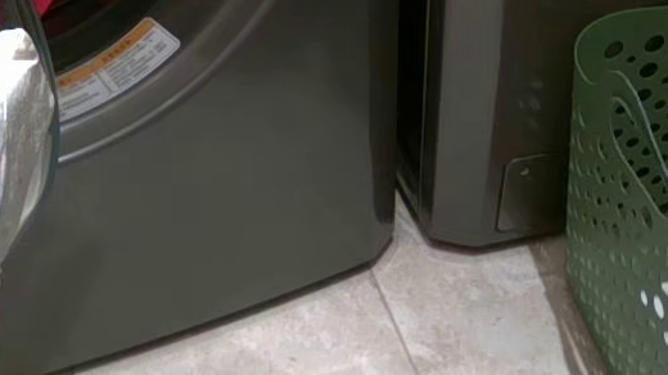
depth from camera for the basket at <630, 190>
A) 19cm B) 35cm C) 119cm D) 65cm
D
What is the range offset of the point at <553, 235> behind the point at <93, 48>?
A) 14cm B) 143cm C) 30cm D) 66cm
C
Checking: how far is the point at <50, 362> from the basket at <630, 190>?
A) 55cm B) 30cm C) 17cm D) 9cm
A
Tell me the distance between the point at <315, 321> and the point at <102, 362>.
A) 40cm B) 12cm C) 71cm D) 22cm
D
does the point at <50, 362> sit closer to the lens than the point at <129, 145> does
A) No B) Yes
A
